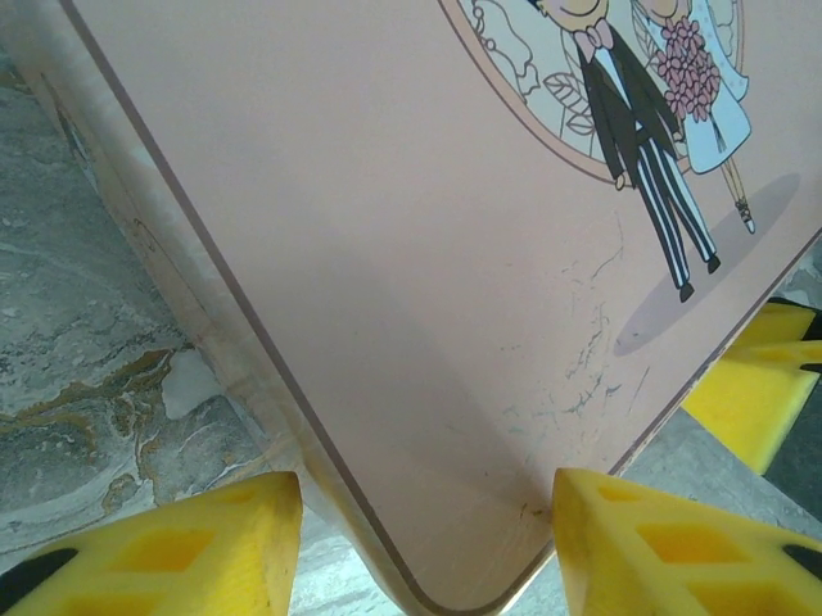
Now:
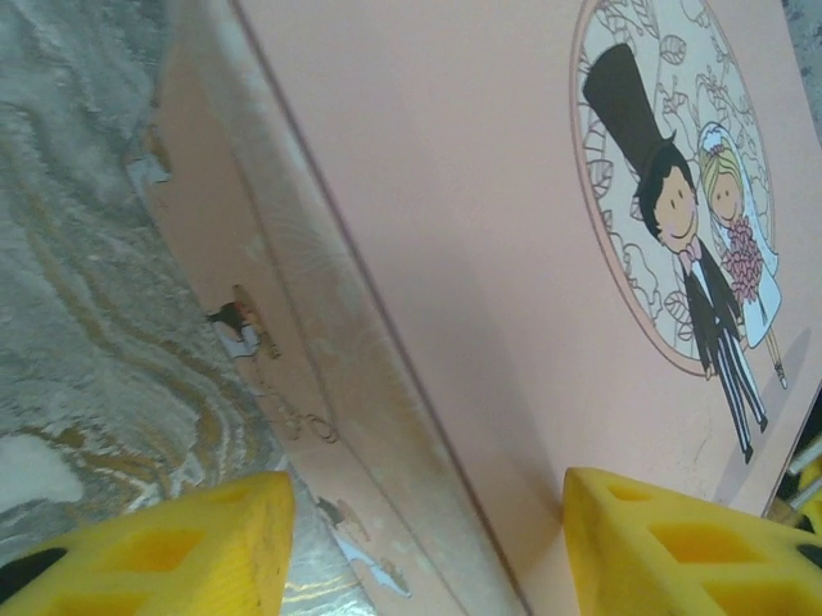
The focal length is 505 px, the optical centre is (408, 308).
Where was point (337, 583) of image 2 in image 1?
hidden
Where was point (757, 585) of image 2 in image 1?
on the gripper
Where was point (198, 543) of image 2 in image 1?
on the gripper
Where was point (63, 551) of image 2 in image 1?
on the gripper
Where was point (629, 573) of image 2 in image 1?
on the gripper
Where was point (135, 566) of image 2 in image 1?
on the gripper
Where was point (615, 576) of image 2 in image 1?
on the gripper
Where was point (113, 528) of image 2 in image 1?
on the gripper
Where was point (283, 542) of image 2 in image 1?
on the gripper
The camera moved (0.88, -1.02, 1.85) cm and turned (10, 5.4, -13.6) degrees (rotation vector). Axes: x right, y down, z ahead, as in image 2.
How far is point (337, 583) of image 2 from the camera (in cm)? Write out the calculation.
Same point in image 1: hidden, so can't triangulate
Estimated depth ≈ 16.1 cm
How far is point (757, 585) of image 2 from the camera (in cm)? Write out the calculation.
Same point in image 1: it moves with the camera, so can't triangulate
Estimated depth ≈ 5.6 cm
